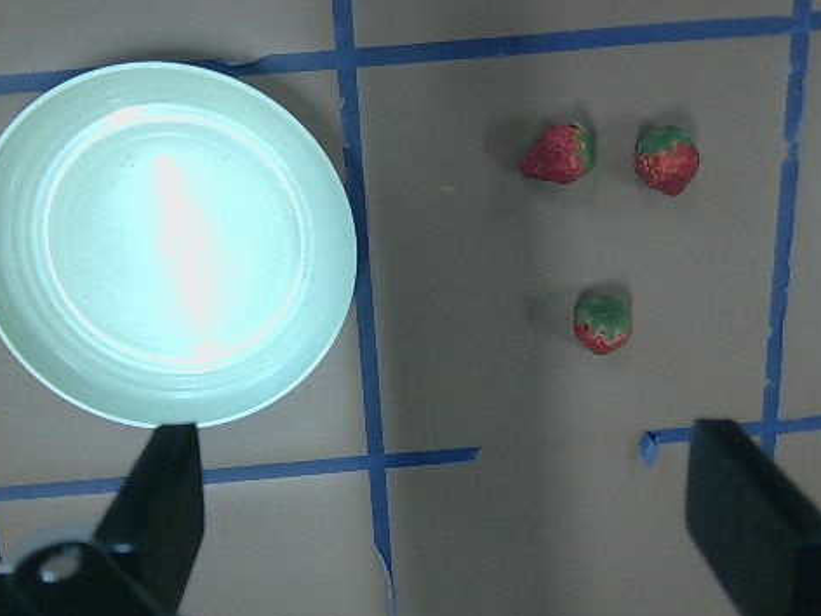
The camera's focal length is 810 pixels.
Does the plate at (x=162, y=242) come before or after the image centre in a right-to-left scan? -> after
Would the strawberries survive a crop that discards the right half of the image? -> no
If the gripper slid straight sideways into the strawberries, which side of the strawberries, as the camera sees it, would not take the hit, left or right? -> right
